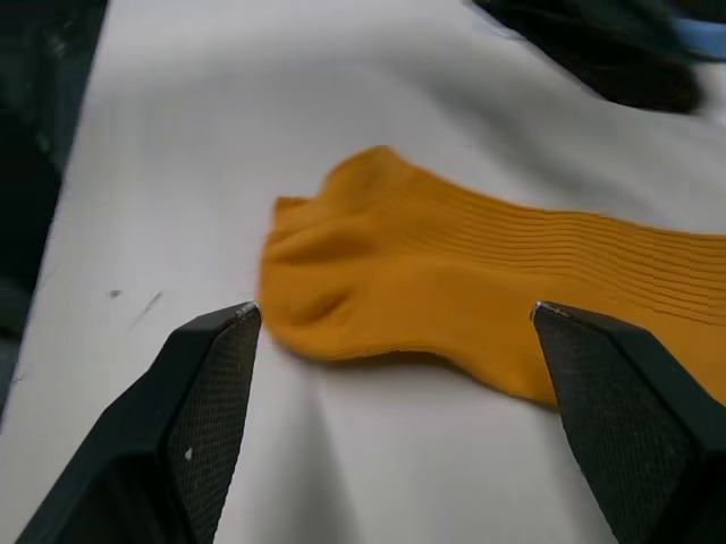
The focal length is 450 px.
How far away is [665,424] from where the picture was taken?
61mm

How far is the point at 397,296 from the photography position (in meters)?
0.139

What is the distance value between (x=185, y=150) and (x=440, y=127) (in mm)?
123

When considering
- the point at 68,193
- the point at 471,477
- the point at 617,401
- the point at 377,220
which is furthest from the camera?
the point at 68,193

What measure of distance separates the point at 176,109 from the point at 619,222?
0.719 ft

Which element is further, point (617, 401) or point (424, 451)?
point (424, 451)

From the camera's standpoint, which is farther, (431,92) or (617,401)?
(431,92)

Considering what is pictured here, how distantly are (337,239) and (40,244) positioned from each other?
139 millimetres

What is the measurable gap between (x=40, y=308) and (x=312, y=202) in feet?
0.346

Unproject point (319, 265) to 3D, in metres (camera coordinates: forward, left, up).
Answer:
(0.151, 0.015, 0.001)

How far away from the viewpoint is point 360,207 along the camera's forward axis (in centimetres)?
16.4

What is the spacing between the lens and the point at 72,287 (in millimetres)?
164

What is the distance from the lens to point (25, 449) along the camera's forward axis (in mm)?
128

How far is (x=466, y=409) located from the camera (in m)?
0.123

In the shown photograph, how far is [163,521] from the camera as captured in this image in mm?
60

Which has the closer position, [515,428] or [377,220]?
[515,428]

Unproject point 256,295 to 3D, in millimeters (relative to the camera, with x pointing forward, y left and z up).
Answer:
(154, 36, -9)

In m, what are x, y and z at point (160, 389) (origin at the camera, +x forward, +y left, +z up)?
(0.064, 0.029, -0.017)

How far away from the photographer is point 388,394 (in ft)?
0.422

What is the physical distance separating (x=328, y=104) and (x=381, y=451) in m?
0.175

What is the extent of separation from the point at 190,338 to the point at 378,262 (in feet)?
0.280

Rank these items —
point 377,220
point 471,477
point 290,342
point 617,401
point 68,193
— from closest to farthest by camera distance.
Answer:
point 617,401 → point 471,477 → point 290,342 → point 377,220 → point 68,193

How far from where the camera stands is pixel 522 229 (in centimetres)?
16.0
